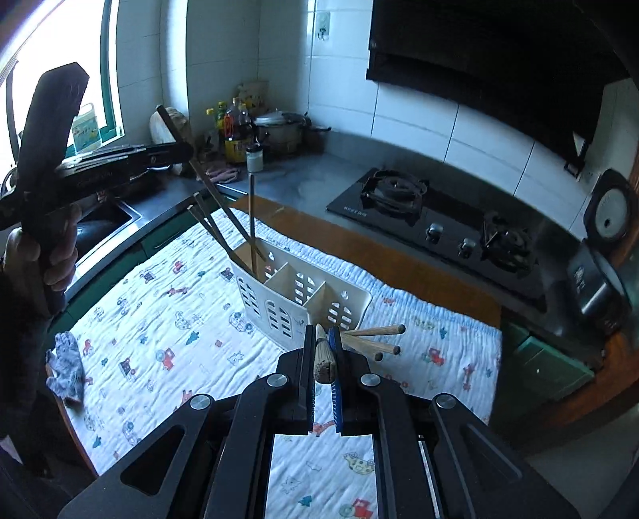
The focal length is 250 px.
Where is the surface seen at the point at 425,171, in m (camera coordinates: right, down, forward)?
(0.436, -0.411, 0.877)

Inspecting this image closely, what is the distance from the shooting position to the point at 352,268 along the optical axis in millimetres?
518

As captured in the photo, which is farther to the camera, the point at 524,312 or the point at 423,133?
the point at 423,133

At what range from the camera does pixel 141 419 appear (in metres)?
0.259

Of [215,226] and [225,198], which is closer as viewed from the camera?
[215,226]

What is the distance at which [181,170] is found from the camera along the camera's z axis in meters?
0.815

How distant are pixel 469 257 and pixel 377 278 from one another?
328 millimetres

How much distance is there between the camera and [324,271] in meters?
0.313

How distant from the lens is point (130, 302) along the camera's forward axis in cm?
41.1

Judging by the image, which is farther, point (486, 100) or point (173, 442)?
point (486, 100)

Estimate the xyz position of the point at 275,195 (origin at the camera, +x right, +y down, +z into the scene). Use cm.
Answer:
(-13.8, -24.6, 75.4)

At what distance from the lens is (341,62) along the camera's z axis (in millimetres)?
753

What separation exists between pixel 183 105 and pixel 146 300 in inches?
34.86

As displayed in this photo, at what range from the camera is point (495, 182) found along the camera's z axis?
0.748 m

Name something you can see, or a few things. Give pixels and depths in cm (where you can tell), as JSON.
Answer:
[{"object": "sink", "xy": [104, 216]}, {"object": "patterned cloth", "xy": [168, 319], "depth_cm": 39.7}, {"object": "light chopstick", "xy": [322, 361]}, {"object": "pot", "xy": [276, 132], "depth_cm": 90.4}, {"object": "gas hob", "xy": [435, 216], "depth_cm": 73.9}, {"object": "grey rag", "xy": [66, 371]}]

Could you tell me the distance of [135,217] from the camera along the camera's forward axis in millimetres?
655

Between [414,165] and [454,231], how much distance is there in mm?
371

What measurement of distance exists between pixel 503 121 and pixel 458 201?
15.43 inches
